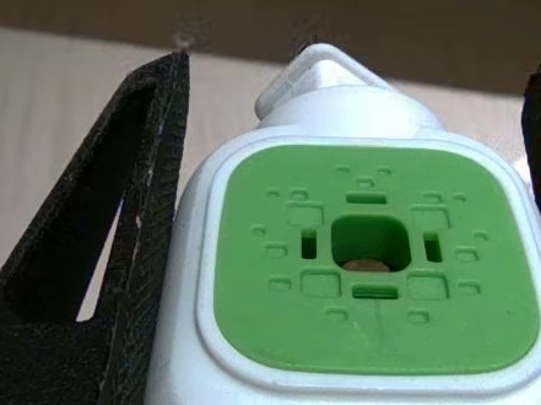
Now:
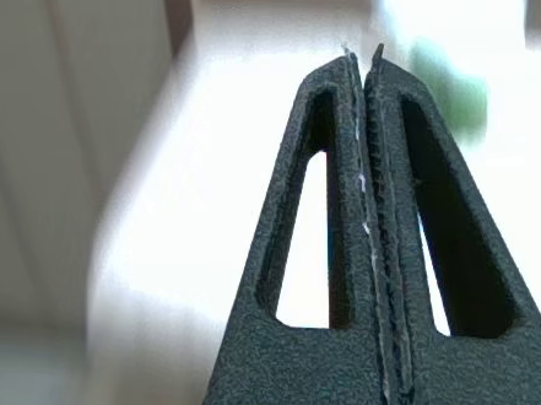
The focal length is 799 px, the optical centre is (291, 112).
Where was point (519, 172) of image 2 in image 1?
hidden
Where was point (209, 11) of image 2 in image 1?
out of view
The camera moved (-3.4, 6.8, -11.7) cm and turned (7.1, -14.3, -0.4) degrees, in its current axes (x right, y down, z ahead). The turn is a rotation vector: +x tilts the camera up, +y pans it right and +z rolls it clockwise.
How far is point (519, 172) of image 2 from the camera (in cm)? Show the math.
Same point in image 1: hidden, so can't triangulate
Estimated depth ≈ 39.4 cm
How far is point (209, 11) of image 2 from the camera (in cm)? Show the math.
Same point in image 1: out of view, so can't triangulate
Estimated depth ≈ 50.6 cm
